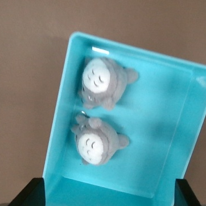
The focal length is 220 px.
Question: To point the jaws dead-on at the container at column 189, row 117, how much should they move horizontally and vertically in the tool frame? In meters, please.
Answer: You'd go 0.134 m to the right and 0.023 m up.

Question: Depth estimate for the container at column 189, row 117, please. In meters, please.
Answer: That's 0.413 m.

